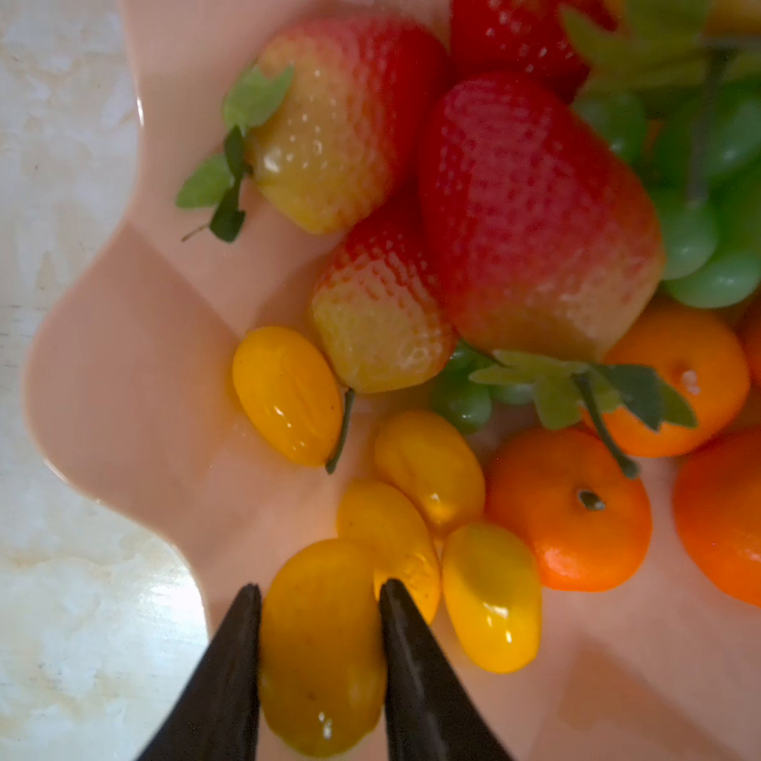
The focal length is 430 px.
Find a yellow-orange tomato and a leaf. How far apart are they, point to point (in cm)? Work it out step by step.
Yellow-orange tomato: at (321, 630), depth: about 8.0 cm
Leaf: at (254, 99), depth: about 8.7 cm
Difference across the image: about 9.8 cm
Depth difference = 8.7 - 8.0 = 0.7 cm
Straight-line distance = sqrt(difference across the image^2 + depth difference^2) = sqrt(9.8^2 + 0.7^2) = 9.8 cm
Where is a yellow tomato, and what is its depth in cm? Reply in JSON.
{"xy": [381, 521], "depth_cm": 11.3}
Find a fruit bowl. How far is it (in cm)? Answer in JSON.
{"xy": [668, 672], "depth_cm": 12.0}
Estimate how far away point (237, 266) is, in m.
0.117
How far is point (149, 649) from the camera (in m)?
0.170
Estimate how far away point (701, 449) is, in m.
0.115
